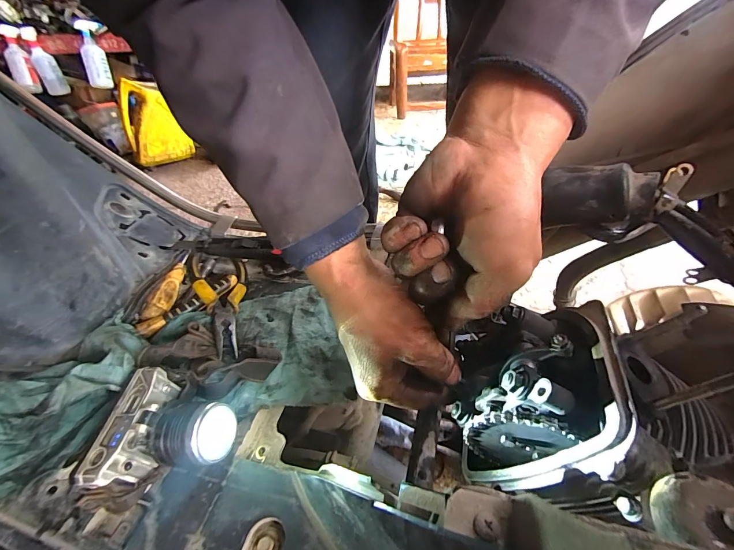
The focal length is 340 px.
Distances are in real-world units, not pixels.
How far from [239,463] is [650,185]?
36.6 cm

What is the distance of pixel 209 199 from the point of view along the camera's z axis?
1.241m

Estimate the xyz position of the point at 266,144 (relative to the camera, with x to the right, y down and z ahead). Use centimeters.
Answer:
(-6.1, -8.0, 20.9)

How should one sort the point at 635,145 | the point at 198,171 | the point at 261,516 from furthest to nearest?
the point at 198,171 > the point at 635,145 > the point at 261,516

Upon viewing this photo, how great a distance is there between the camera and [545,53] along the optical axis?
6.62 inches

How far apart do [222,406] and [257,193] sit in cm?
16.4

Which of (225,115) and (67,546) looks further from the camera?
(67,546)

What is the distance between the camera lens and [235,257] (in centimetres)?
47.0

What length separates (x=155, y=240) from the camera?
19.38 inches

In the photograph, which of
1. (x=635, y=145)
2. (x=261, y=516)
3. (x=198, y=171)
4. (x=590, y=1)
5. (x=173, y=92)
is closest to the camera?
(x=590, y=1)

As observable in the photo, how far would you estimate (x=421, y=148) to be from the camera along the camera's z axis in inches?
57.65

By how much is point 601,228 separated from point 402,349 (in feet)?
0.600

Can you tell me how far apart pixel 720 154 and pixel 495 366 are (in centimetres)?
23.7

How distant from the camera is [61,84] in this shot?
1.462m

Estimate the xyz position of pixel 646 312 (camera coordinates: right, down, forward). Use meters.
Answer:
(0.279, 0.038, 0.343)

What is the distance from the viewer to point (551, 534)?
107mm

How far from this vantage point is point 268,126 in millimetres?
209

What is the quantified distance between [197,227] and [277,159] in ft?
1.248

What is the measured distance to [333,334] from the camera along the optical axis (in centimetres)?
37.3

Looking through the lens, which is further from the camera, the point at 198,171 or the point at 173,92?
the point at 198,171

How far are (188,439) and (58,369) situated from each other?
0.599 ft

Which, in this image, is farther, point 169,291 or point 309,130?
point 169,291

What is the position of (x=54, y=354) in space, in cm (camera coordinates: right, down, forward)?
(-32.7, 8.3, 35.9)
